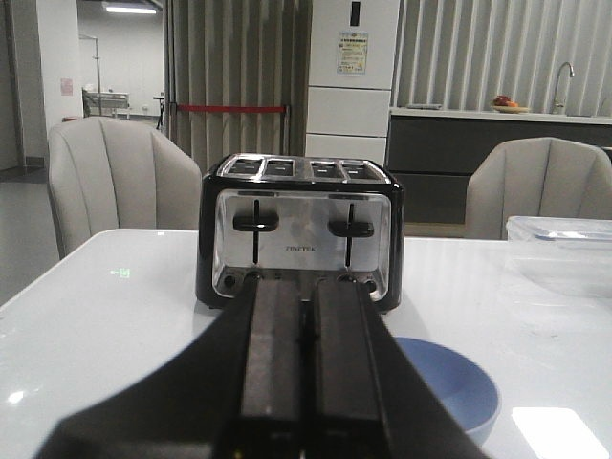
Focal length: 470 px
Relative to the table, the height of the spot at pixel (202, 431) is nine inches.
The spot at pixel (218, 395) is nine inches above the table.
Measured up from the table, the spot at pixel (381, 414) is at nine inches.
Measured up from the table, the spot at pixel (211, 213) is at five inches.
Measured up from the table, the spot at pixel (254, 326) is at nine inches.
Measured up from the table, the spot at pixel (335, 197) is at six inches.
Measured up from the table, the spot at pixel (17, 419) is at zero inches.
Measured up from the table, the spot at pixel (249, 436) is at nine inches.
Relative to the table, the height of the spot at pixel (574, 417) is zero inches.
